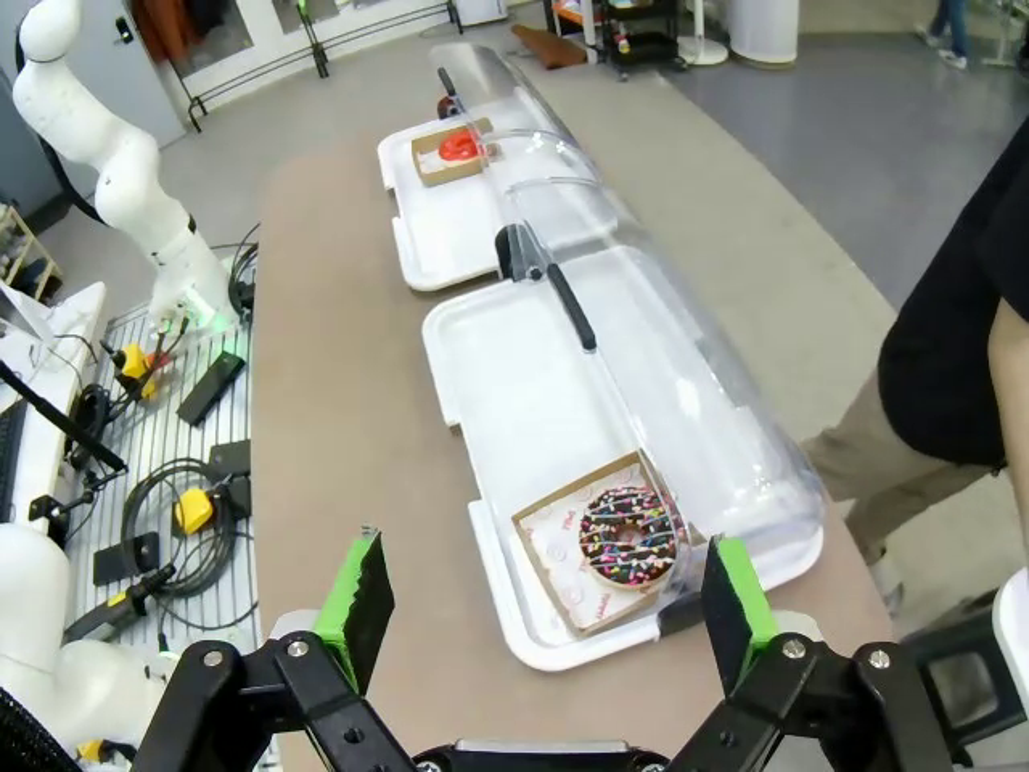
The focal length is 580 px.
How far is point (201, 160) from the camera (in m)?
3.167
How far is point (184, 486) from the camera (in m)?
0.831
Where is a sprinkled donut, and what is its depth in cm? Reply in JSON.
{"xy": [627, 534], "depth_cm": 50.3}
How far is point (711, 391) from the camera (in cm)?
41.7
